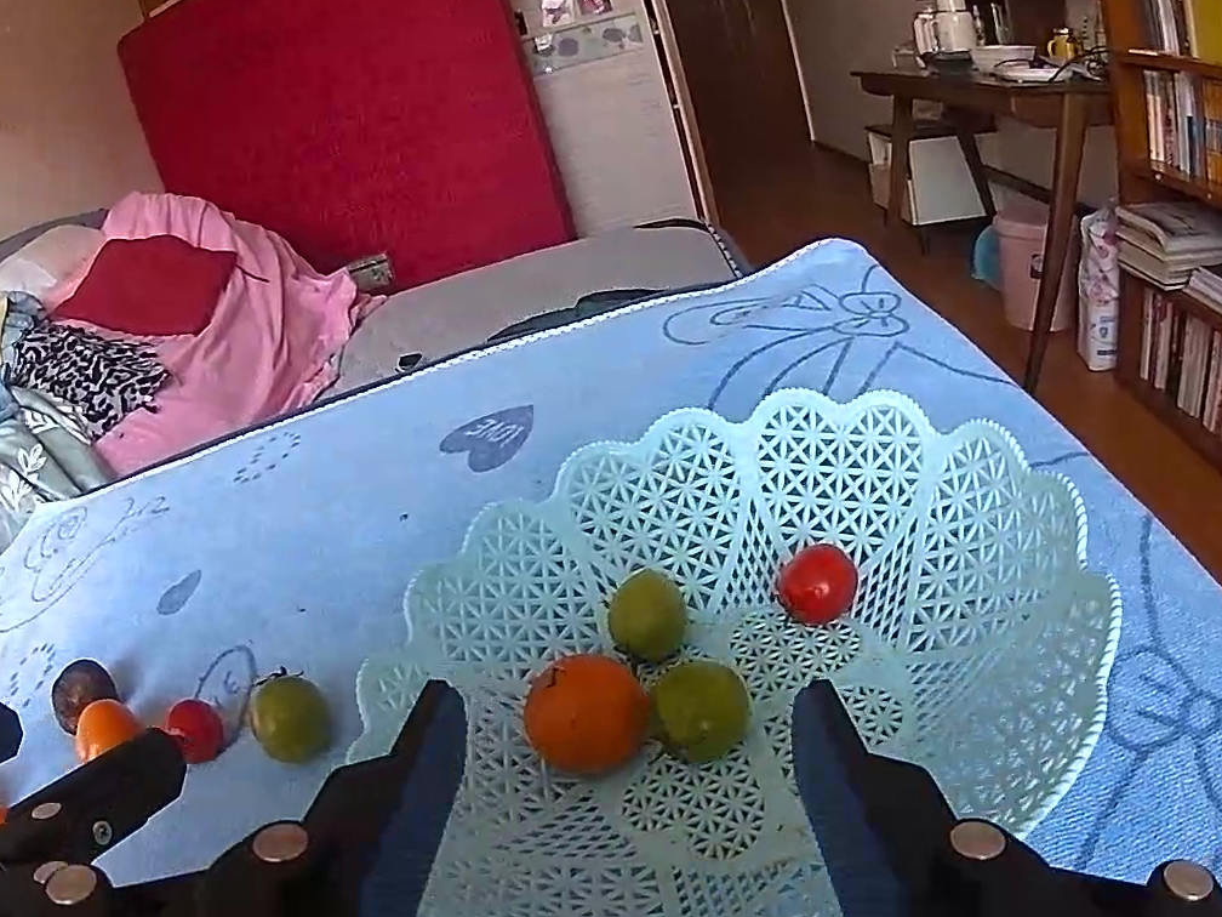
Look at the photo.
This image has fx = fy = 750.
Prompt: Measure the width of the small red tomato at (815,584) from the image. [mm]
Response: About 27 mm across.

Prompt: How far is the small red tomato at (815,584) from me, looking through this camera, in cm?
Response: Its depth is about 24.0 cm.

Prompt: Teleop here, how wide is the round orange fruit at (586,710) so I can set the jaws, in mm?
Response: Best guess: 39 mm.

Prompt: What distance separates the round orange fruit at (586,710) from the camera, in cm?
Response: About 21.6 cm from the camera.

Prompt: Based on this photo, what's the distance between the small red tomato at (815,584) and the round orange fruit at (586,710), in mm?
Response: Looks like 85 mm.

